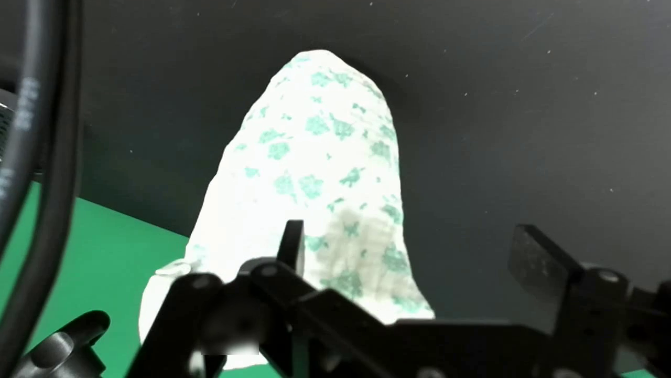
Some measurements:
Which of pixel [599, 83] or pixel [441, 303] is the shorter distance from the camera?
pixel [599, 83]
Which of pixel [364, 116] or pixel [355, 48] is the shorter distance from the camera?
pixel [364, 116]
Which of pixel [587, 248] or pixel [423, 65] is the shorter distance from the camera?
pixel [423, 65]
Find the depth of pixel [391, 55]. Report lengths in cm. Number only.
27.2
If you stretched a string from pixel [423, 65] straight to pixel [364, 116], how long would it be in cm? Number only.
7.9
